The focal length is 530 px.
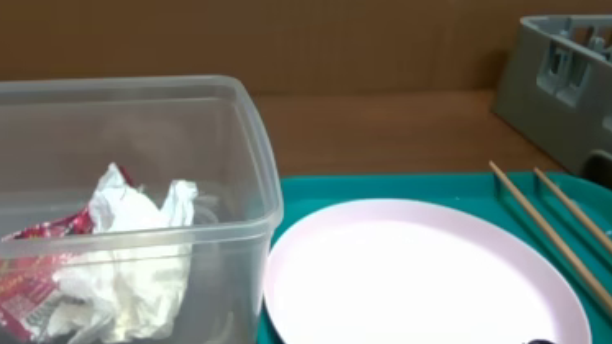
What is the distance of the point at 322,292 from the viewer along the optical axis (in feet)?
1.082

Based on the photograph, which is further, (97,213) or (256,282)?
(97,213)

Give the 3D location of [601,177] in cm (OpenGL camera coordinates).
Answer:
(25.2, -0.5, -47.5)

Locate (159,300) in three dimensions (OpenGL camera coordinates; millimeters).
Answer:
(-74, -65, -263)

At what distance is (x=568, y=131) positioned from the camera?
51.5cm

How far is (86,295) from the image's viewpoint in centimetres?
24.4

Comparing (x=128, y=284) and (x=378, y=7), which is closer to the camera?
(x=128, y=284)

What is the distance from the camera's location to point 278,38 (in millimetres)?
583

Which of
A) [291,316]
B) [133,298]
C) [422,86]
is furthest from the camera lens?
[422,86]

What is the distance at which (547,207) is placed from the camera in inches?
17.28

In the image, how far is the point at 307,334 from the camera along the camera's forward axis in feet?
0.976

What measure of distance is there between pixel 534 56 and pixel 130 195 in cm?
42.5

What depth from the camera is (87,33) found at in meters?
0.538

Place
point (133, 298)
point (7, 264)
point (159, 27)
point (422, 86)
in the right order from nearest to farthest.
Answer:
point (7, 264), point (133, 298), point (159, 27), point (422, 86)

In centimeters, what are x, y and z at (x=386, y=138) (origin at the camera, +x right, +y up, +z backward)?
(7.9, 3.4, -54.3)

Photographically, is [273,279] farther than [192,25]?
No

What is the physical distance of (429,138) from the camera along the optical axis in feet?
1.802

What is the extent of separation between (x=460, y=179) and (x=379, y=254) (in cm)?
12.2

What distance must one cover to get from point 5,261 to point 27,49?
404 millimetres

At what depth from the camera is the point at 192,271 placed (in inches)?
9.74

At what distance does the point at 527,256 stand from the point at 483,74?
1.165 feet

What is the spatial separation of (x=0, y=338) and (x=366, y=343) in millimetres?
188

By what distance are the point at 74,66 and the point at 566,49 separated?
1.612 ft
